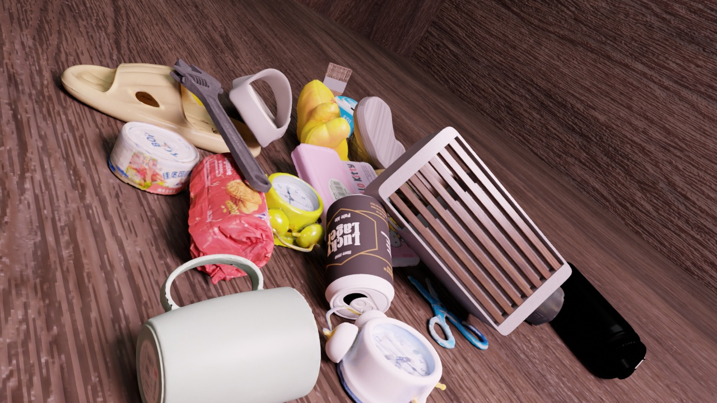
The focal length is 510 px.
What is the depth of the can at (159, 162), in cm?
56.1
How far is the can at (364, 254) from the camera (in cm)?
56.2
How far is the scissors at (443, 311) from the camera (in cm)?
66.3
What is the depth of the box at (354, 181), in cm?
71.3
